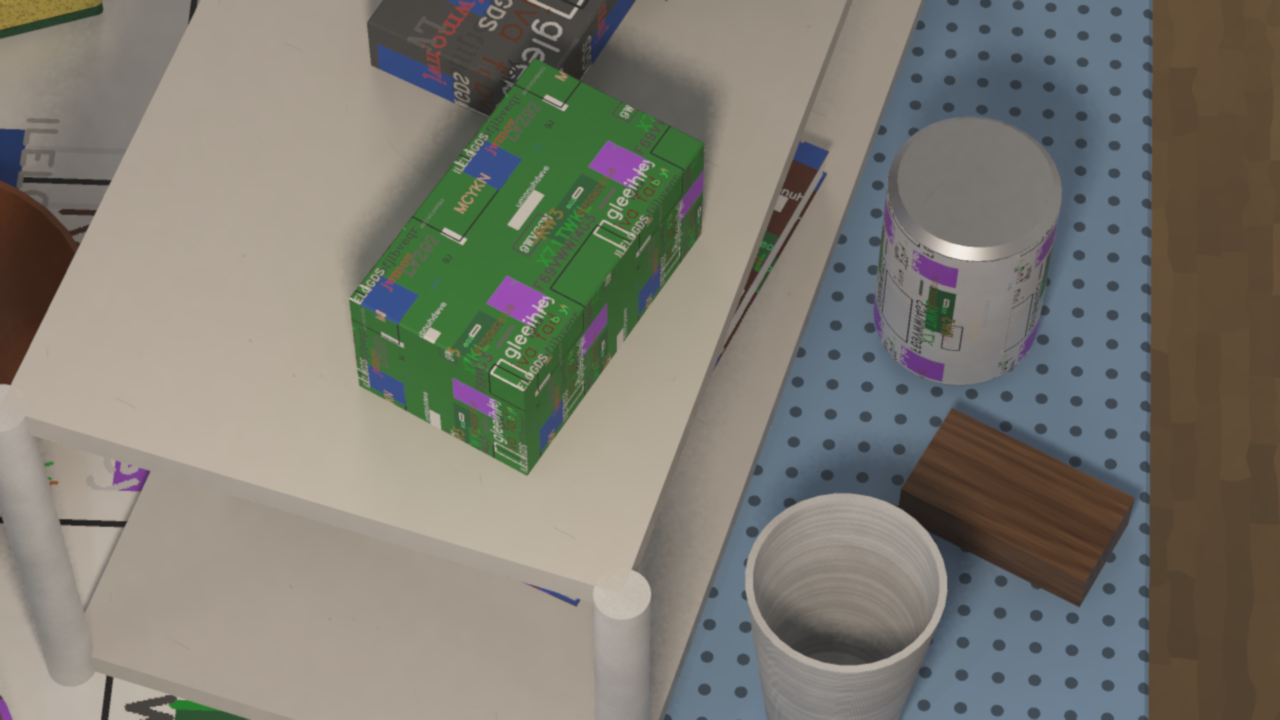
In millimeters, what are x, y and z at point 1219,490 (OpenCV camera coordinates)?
(404, 91, 2550)

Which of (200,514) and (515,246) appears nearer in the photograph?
(515,246)

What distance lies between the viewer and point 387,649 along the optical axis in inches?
60.61

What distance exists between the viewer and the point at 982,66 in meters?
1.717

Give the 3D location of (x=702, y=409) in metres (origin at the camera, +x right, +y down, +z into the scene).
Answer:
(0.027, 0.022, 1.601)

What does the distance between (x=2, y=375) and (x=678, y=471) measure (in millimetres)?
304

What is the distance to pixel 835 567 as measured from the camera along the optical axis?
150.2 cm

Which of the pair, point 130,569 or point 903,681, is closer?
point 903,681

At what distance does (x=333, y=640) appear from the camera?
1542 millimetres

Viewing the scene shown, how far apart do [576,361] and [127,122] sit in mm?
429

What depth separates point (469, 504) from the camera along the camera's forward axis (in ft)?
4.423

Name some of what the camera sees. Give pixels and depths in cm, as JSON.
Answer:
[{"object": "box", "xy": [528, 265], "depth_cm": 132.8}, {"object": "cup", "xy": [842, 608], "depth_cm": 152.6}]

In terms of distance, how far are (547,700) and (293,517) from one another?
0.140m

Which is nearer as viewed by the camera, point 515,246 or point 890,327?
point 515,246

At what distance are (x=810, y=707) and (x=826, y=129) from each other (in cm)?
32.4

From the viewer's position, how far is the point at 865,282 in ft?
5.426

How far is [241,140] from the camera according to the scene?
143.2 centimetres

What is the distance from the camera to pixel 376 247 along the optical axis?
140.7 cm
